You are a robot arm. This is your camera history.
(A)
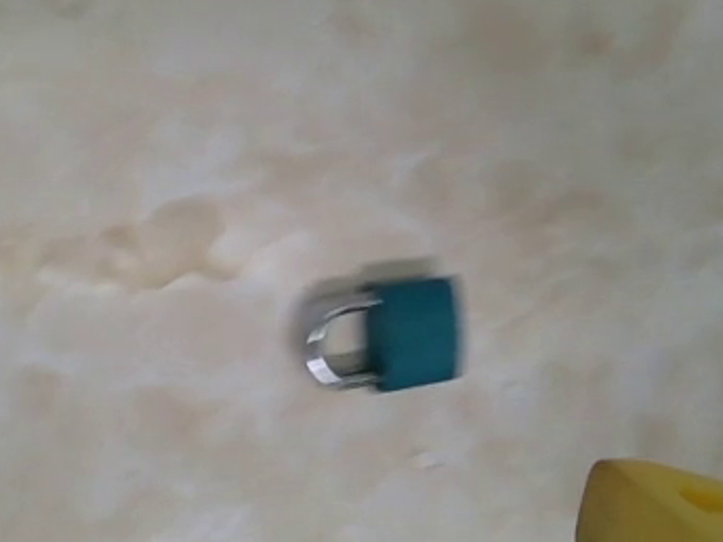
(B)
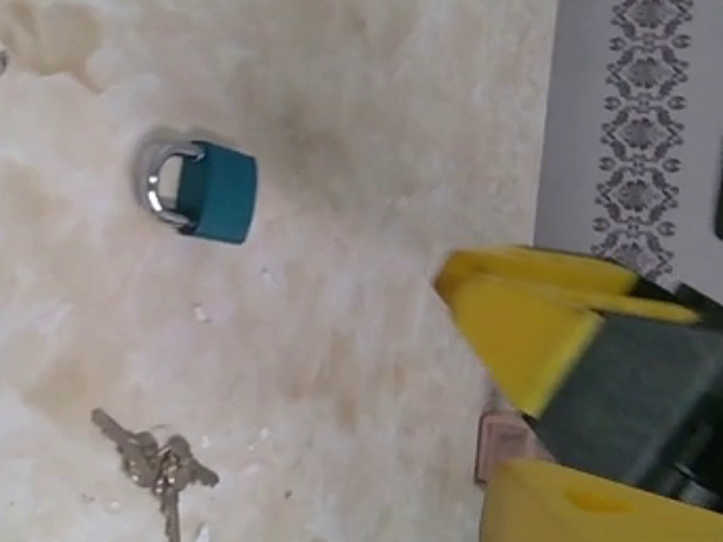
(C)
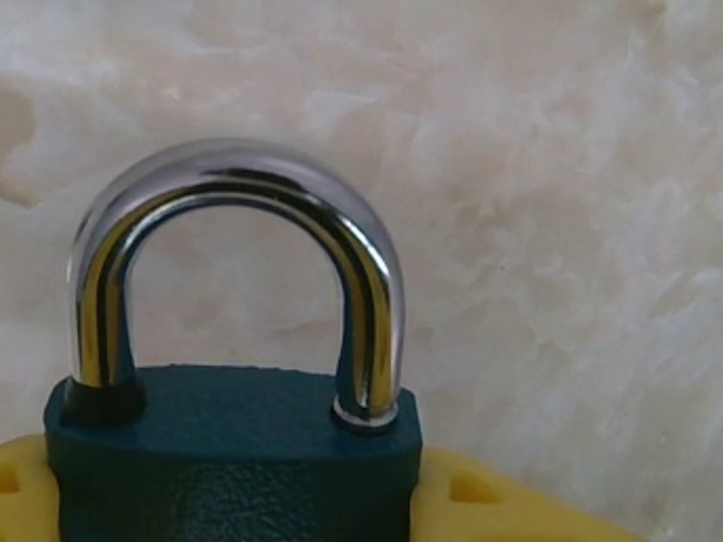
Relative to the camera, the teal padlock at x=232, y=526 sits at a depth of 0.077 m.
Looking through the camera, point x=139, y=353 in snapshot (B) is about 0.304 m away.
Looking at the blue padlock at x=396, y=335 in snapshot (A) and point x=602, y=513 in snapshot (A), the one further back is the blue padlock at x=396, y=335 in snapshot (A).
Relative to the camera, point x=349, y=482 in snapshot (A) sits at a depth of 0.296 m.
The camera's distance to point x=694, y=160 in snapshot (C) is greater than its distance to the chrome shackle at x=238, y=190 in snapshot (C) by 0.242 m.
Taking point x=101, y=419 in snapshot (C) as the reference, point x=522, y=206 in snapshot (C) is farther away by 0.191 m.
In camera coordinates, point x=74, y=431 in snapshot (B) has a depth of 0.278 m.
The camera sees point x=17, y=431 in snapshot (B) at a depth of 0.254 m.
